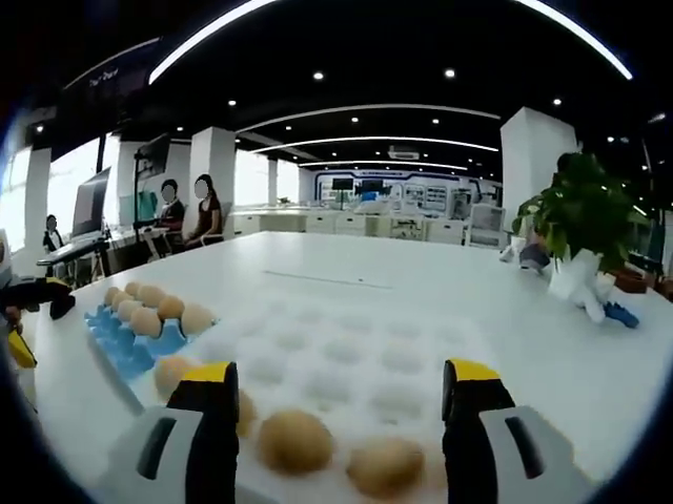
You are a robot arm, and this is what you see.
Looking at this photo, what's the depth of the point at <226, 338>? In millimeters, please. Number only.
199
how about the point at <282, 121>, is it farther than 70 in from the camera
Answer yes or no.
Yes.
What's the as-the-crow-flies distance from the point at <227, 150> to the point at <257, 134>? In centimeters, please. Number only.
124.5
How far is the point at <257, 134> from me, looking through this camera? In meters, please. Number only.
4.882
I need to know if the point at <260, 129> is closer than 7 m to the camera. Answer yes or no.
Yes.
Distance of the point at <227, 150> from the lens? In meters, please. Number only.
4.046
